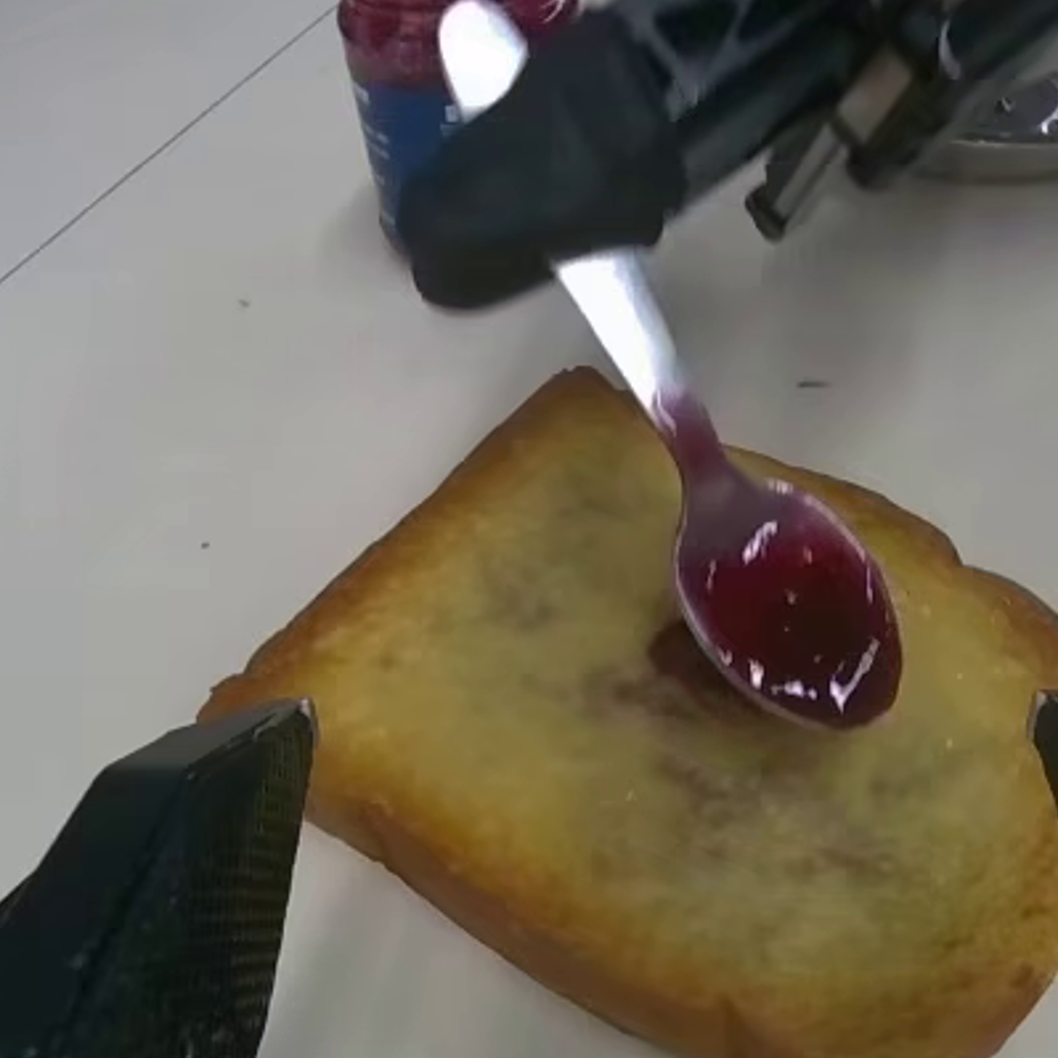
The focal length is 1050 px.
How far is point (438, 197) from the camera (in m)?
0.139
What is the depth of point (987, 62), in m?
0.140
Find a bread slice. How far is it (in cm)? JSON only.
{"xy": [836, 916], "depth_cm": 15.2}
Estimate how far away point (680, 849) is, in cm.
15.9
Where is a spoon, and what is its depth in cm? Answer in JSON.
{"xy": [778, 584], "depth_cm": 15.9}
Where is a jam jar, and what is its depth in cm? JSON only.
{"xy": [407, 107], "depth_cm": 24.7}
